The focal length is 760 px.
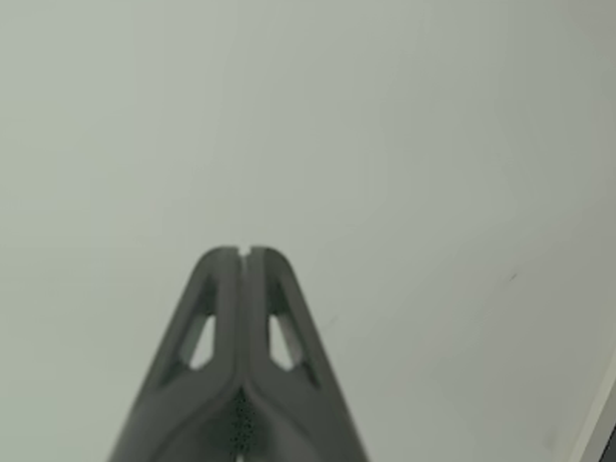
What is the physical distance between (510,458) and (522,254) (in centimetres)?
25.2

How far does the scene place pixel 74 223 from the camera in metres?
0.60

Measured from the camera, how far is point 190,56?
54.8 centimetres

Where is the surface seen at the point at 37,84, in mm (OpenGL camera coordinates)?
(-203, 110, -544)

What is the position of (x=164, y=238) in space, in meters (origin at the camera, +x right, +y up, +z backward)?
(-0.123, -0.006, -0.620)

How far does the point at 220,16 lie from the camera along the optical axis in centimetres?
53.7

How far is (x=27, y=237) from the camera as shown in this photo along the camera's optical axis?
605mm

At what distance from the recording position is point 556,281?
69.1cm

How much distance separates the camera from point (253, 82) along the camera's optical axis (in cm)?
56.5

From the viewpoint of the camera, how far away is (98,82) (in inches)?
21.63

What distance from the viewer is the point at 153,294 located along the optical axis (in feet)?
2.12

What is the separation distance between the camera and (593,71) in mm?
596

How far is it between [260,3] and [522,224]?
0.29 meters

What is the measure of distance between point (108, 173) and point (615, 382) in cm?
52.4

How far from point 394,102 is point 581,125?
6.14 inches

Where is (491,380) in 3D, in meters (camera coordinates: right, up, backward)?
(0.174, -0.145, -0.741)
